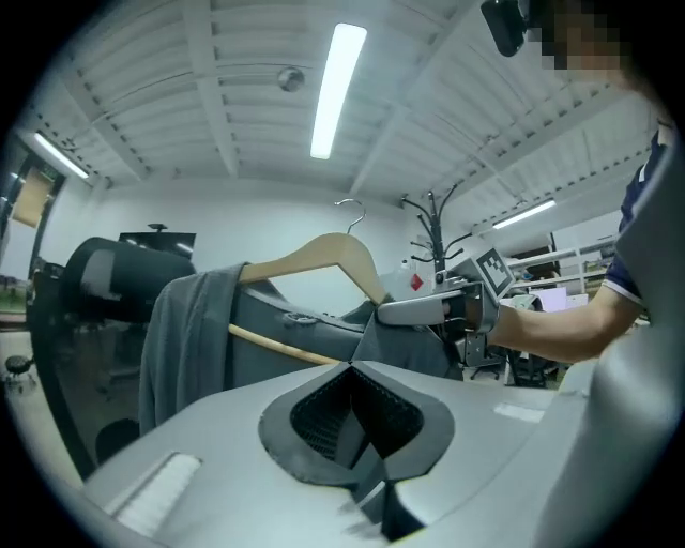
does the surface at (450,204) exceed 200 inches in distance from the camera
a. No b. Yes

a. No

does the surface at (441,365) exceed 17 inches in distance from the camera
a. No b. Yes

a. No

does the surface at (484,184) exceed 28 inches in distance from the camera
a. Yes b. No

a. Yes

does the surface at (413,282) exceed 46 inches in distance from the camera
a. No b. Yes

b. Yes

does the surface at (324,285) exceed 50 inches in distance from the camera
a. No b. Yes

b. Yes

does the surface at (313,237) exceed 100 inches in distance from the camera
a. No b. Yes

a. No

